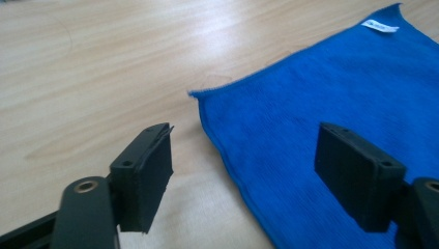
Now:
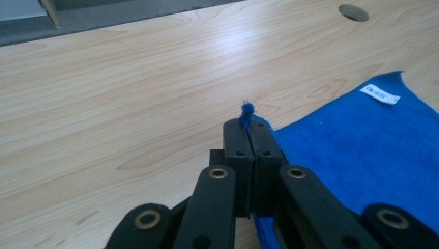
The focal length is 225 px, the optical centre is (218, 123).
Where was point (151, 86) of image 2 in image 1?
[81, 61]
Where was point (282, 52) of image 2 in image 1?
[238, 19]
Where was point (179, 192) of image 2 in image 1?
hidden
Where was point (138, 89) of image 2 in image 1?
[64, 65]
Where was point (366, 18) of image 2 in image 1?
out of view
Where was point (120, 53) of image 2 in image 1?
[46, 26]
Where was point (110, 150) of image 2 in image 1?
[19, 136]
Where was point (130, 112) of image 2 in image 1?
[51, 91]
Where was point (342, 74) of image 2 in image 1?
[305, 40]
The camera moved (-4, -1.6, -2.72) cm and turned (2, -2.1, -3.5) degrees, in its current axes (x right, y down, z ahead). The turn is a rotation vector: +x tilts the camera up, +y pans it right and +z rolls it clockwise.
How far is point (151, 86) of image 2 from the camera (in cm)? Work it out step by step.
In image 1: (81, 61)
Lens distortion: small
Without the rotation = (81, 61) rotated by (-2, 2.1, 3.5) degrees = (97, 63)
Disparity in x = 97 - 151 = -54 px
Pixels from centre = 97 - 218 = -121 px
Depth = (focal length * move right - pixels from centre * move ahead) / disparity = (225 * (-4) - (-121) * (-2.72)) / (-54) = (-900 - 329.12) / (-54) = -1229.12 / (-54) = 22.8 cm
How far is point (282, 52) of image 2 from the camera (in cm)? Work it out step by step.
In image 1: (238, 19)
Lens distortion: small
Without the rotation = (238, 19) rotated by (-2, 2.1, 3.5) degrees = (252, 30)
Disparity in x = 252 - 282 = -30 px
Pixels from centre = 252 - 218 = 34 px
Depth = (focal length * move right - pixels from centre * move ahead) / disparity = (225 * (-4) - 34 * (-2.72)) / (-30) = (-900 - (-92.48)) / (-30) = -807.52 / (-30) = 26.9 cm
